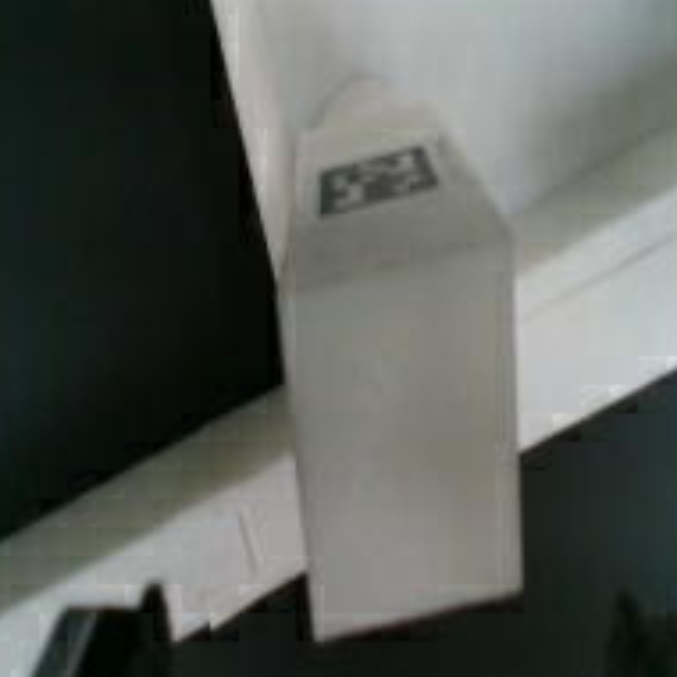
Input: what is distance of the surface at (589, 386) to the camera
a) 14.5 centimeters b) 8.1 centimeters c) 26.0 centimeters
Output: a)
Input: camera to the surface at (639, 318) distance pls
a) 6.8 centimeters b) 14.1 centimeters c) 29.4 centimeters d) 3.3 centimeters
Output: b)
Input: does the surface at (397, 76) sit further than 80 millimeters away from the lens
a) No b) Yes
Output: b)
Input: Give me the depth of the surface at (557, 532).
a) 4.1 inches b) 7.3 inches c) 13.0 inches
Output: b)
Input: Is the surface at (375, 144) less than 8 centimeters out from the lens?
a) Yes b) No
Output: b)
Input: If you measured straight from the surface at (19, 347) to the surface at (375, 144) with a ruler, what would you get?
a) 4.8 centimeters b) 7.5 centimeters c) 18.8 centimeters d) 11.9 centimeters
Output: d)
